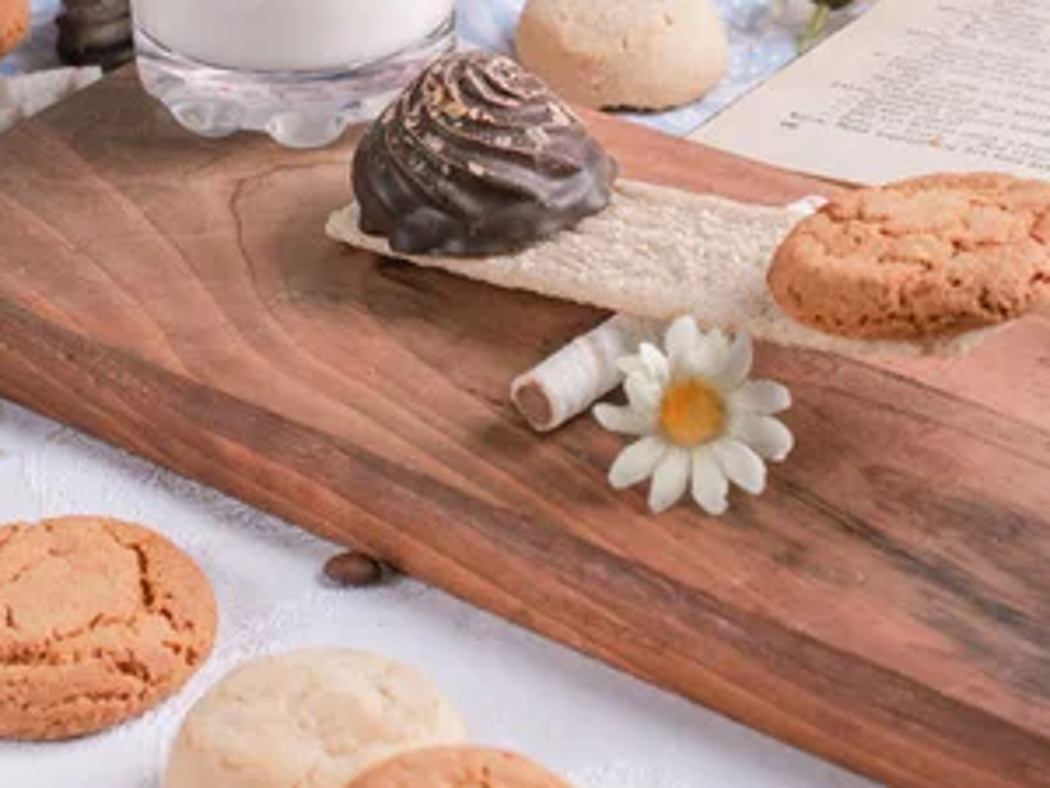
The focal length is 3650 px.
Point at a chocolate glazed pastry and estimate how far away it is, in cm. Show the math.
Position in the image: (477, 162)
Opposite edges: (355, 173), (603, 152)
Size in the image = sqrt((603 - 355)^2 + (173 - 152)^2) = 249 px
Actual size ≈ 4.7 cm
Distance from the camera = focal length * actual size / size in the image = 3650 * 4.7 / 249 = 68.9 cm
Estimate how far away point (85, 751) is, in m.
0.596
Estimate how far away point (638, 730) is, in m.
0.603
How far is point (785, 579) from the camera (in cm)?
60.7
